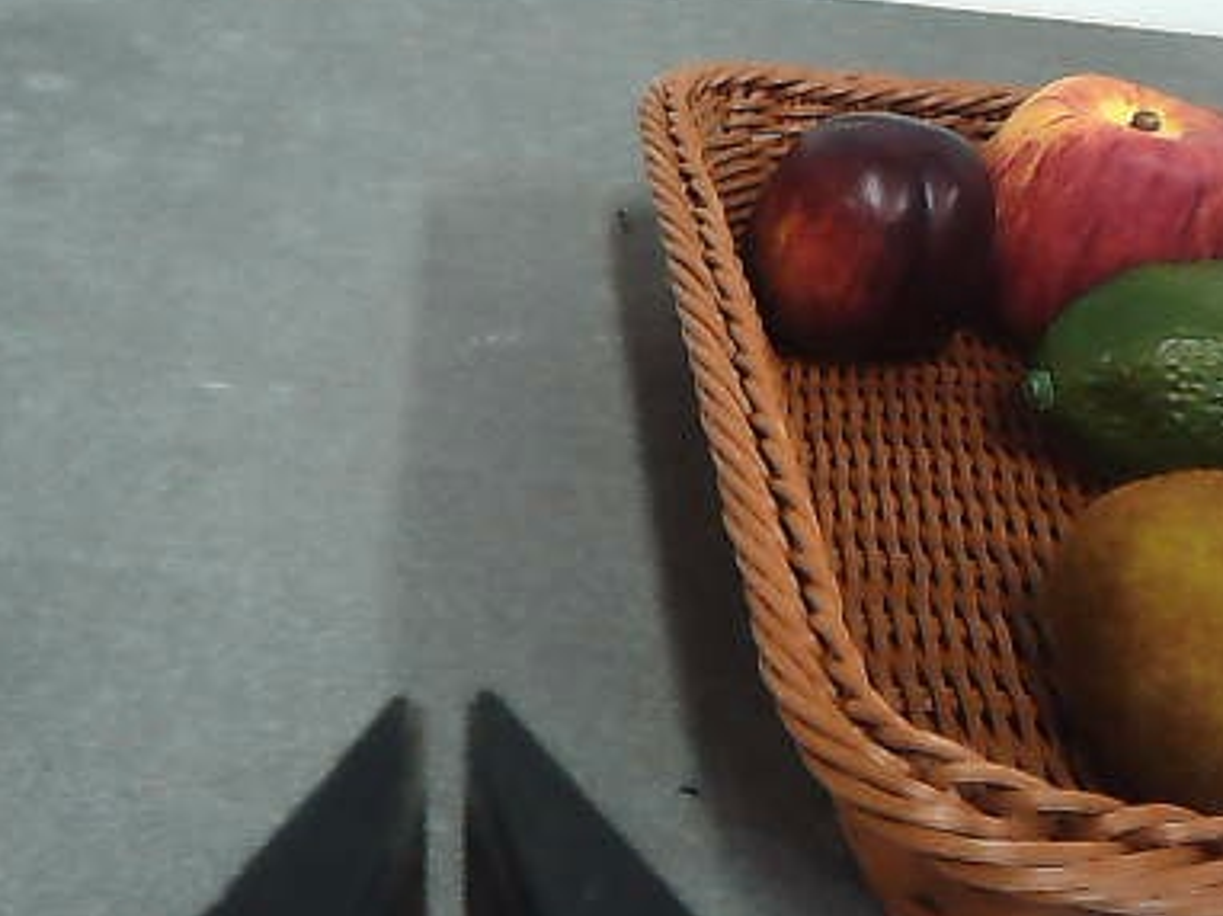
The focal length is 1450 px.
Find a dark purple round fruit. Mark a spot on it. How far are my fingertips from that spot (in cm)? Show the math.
Where the fingertips would meet: at (458, 738), depth ≈ 12.3 cm
Dark purple round fruit: at (866, 245), depth ≈ 36.1 cm
Forward = object depth − fingertip depth = 36.1 − 12.3 = 23.8 cm
Right of the fingertips ≈ 10.3 cm
Down from the fingertips ≈ -6.6 cm
Total distance = √(forward² + right² + down²) = √(23.8² + 10.3² + (-6.6)²) = 26.8 cm
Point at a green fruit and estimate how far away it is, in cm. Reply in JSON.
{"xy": [1208, 363], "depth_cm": 32.2}
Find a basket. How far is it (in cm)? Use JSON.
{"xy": [904, 501], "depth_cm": 33.7}
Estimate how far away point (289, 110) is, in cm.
52.0
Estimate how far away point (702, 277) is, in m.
0.319
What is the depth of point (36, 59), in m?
0.539
